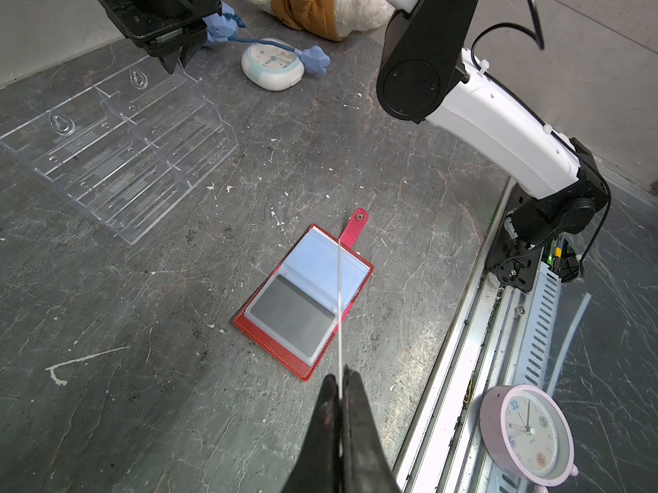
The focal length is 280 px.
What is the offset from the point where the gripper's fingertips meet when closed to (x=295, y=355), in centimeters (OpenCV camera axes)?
(-4.1, 6.5, 21.7)

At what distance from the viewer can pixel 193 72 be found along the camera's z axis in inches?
19.15

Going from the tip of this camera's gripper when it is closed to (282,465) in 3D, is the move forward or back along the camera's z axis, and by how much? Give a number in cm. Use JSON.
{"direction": "forward", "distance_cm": 18.4}

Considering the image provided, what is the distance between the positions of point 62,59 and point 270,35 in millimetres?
356

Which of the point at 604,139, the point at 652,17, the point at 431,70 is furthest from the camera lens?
the point at 604,139

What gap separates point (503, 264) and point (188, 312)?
1.409 ft

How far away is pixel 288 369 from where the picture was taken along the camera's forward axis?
309 millimetres

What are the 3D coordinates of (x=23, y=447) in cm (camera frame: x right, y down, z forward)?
(-26.6, 16.3, 26.3)

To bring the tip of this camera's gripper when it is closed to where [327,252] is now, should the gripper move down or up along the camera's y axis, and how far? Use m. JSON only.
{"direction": "up", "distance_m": 0.041}

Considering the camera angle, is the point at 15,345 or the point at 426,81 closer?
the point at 426,81

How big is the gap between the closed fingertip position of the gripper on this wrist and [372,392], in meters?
0.25

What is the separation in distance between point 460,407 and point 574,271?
288 millimetres

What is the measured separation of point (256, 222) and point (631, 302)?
0.59 m

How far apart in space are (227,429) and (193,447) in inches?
1.22

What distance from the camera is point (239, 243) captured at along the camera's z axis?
36.8 centimetres

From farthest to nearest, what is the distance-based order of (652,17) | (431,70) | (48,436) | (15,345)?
(652,17), (15,345), (48,436), (431,70)

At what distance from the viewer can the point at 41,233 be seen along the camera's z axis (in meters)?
0.34

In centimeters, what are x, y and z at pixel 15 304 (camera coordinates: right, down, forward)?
(-32.4, 5.6, 30.6)

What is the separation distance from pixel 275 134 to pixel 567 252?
1.689ft

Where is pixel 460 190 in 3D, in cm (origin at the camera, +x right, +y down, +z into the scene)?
(23.0, -9.2, 46.6)

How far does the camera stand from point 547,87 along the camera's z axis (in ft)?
1.75

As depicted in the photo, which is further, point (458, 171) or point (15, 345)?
point (458, 171)

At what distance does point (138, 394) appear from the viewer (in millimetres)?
289

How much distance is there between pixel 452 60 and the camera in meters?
0.22

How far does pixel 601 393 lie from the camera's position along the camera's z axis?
34.8 cm

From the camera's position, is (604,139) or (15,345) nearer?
(15,345)

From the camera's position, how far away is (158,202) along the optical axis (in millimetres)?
375
